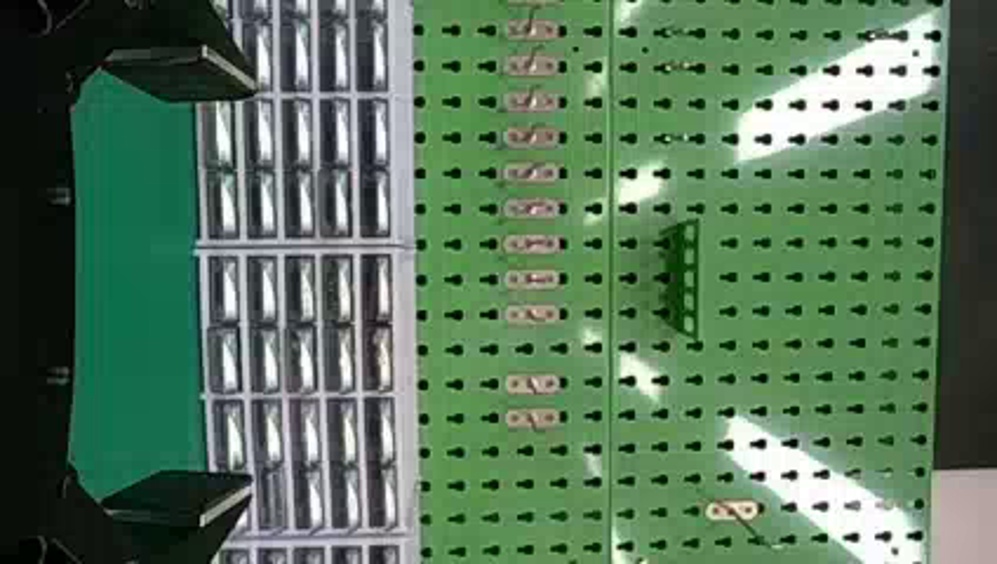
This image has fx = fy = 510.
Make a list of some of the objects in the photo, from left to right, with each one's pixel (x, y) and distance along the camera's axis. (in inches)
silver metal part: [513, 243]; 28.2 in
silver metal part: [513, 313]; 28.5 in
silver metal part: [516, 102]; 27.9 in
silver metal part: [516, 137]; 28.0 in
silver metal part: [518, 172]; 28.1 in
silver metal part: [518, 280]; 28.4 in
silver metal part: [518, 29]; 27.7 in
silver metal part: [518, 419]; 28.6 in
silver metal part: [523, 64]; 27.8 in
silver metal part: [532, 207]; 28.2 in
silver metal part: [549, 384]; 28.6 in
green plastic rack: [678, 280]; 28.2 in
silver metal part: [718, 511]; 29.2 in

